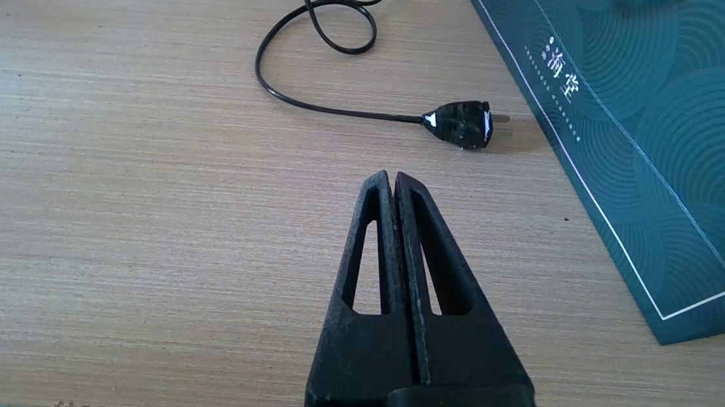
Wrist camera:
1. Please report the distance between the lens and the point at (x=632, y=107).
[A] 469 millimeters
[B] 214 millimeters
[B] 214 millimeters
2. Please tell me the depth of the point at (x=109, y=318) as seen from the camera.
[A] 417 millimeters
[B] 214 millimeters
[B] 214 millimeters
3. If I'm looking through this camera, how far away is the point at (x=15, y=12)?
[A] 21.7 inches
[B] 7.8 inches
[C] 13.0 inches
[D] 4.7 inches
[C] 13.0 inches
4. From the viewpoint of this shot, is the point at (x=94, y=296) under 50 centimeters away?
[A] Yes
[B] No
[A] Yes
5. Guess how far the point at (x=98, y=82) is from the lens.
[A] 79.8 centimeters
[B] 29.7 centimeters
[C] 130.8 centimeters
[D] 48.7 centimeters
[B] 29.7 centimeters
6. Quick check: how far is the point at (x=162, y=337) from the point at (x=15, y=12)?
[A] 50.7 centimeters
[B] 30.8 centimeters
[B] 30.8 centimeters
